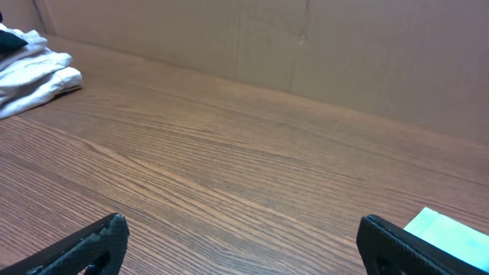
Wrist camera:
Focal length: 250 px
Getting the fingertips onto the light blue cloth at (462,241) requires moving 27 centimetres to the right, 17 centimetres down and 15 centimetres forward.
